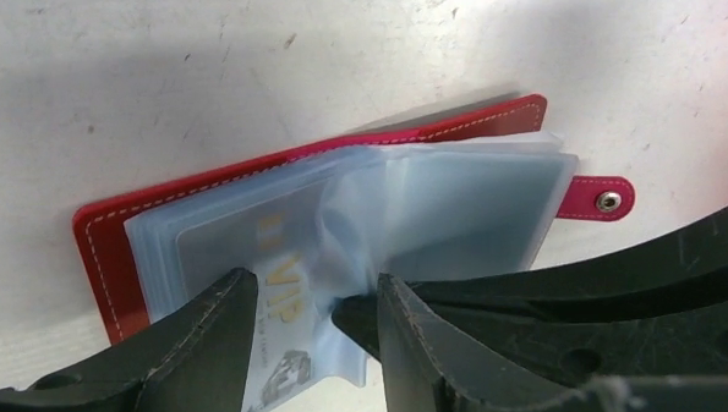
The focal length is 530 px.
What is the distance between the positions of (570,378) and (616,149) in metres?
0.160

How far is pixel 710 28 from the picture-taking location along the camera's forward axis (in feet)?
0.823

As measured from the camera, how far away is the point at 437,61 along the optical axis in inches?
6.56

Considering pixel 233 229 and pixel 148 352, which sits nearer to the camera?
pixel 148 352

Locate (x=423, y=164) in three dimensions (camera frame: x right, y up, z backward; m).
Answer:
(0.018, 0.013, -0.168)

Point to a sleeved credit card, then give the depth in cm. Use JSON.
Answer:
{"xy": [274, 344], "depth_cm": 17.4}

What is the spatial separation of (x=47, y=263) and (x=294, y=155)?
7.0 cm

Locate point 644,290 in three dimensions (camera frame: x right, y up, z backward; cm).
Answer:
(7.3, -2.2, -14.1)

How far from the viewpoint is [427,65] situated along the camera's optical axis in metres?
0.165

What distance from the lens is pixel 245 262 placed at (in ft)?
0.491

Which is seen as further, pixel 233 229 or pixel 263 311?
pixel 263 311

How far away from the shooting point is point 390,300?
119mm

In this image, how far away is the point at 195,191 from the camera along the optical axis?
0.456ft

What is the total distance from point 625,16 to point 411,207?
0.384ft

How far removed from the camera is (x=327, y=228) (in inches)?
6.40

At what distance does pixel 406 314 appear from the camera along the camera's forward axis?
0.106m

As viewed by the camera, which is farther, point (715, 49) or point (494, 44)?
point (715, 49)

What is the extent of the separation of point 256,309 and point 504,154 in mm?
94
